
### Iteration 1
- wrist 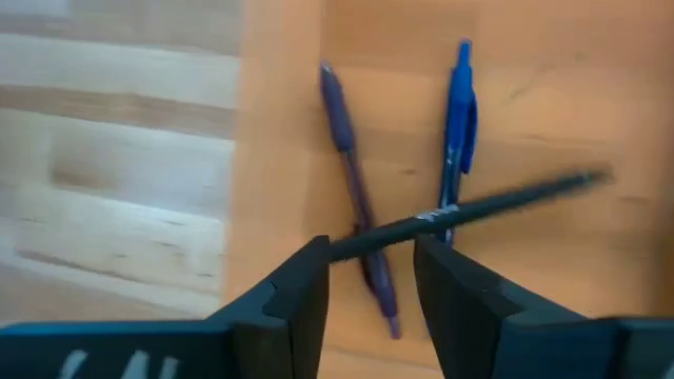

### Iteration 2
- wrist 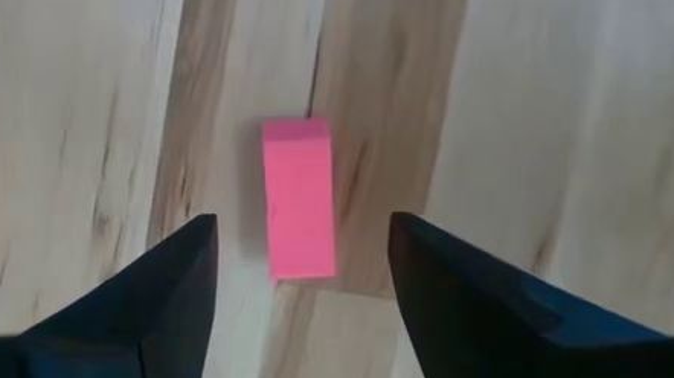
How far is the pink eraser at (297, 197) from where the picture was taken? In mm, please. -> 154 millimeters
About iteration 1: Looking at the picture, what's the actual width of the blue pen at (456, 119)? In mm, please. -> 14 millimeters
